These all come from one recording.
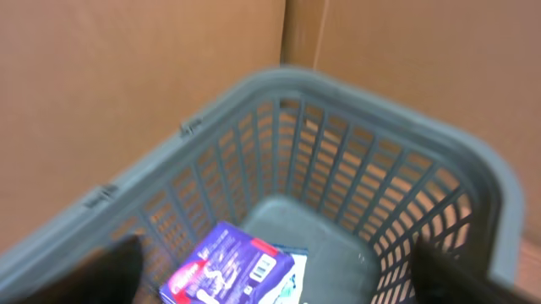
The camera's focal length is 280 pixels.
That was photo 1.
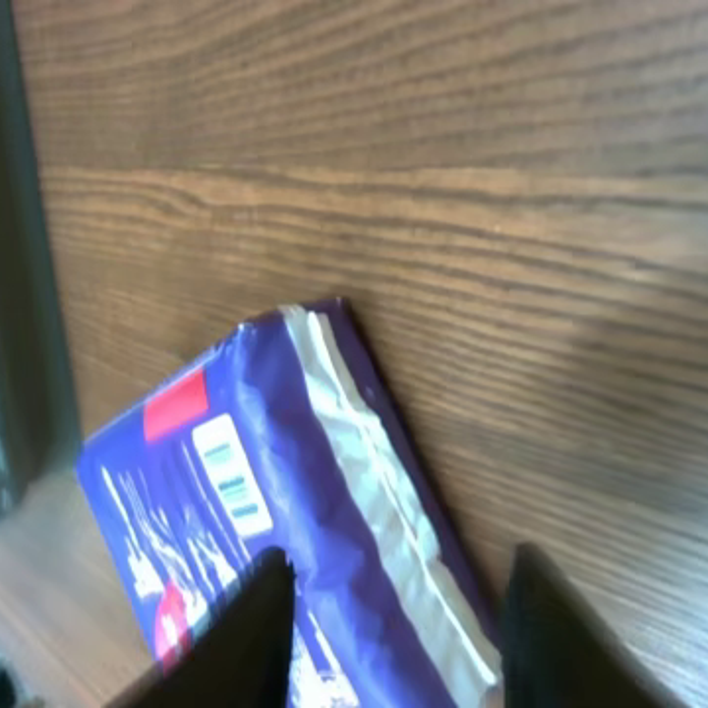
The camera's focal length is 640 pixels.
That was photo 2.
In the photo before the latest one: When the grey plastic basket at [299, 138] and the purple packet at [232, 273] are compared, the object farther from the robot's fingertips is the grey plastic basket.
